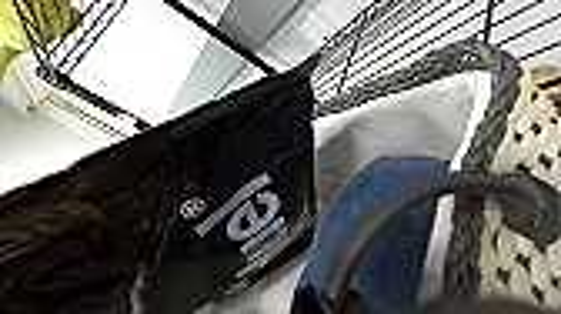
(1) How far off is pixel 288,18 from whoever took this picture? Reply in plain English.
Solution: 0.670 m.
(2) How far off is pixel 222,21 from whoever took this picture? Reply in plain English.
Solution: 0.775 m.
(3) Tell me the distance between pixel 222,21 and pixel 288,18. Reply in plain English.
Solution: roughly 0.206 m
